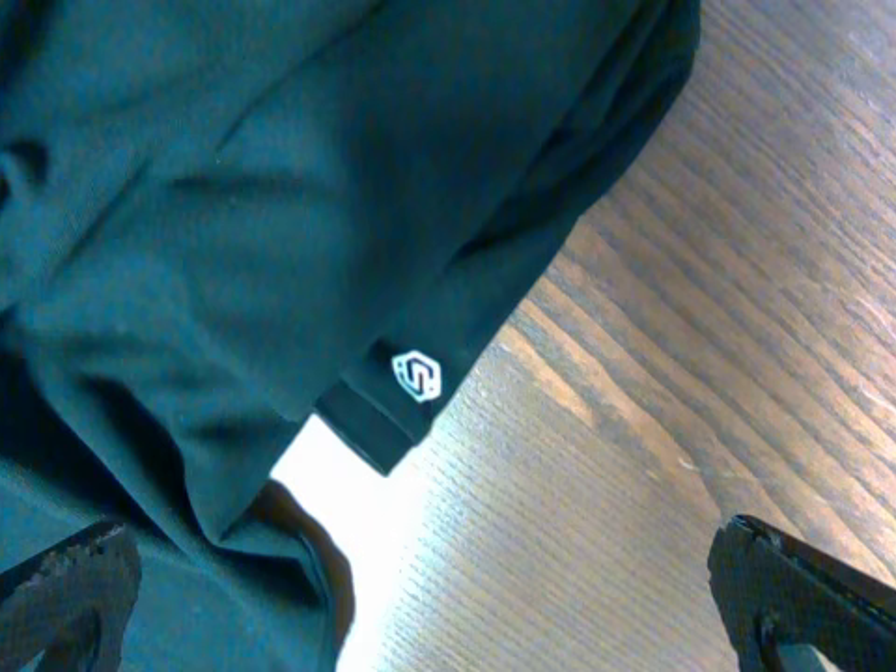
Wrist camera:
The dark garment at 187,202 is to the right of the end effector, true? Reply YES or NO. NO
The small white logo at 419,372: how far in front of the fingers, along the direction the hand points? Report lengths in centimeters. 10.8 cm
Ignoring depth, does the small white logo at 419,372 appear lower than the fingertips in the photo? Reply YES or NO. NO
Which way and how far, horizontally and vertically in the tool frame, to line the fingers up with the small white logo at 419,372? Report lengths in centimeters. 0.2 cm to the left / 2.9 cm down
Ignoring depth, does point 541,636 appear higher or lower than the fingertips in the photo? lower
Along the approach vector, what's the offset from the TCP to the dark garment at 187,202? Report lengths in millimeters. 108 mm
